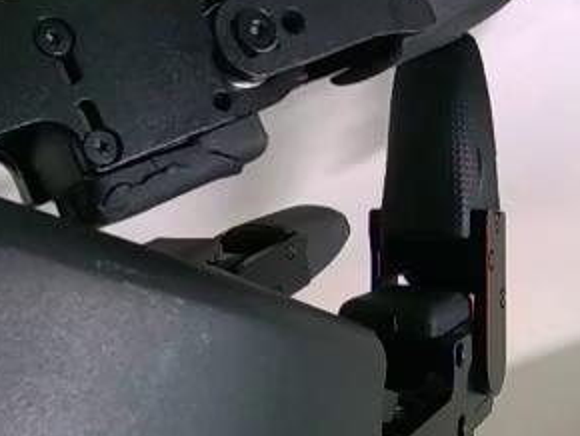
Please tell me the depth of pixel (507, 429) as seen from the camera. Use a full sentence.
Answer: Pixel (507, 429) appears at a camera distance of 1.022 meters.
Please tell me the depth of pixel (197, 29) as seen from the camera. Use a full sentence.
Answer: Pixel (197, 29) appears at a camera distance of 0.090 meters.
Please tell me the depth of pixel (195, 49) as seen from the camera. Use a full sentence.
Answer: Pixel (195, 49) appears at a camera distance of 0.090 meters.
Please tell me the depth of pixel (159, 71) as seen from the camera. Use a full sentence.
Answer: Pixel (159, 71) appears at a camera distance of 0.087 meters.
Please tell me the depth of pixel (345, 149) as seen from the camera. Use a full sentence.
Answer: Pixel (345, 149) appears at a camera distance of 0.429 meters.
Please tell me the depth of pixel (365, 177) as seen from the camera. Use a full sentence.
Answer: Pixel (365, 177) appears at a camera distance of 0.491 meters.
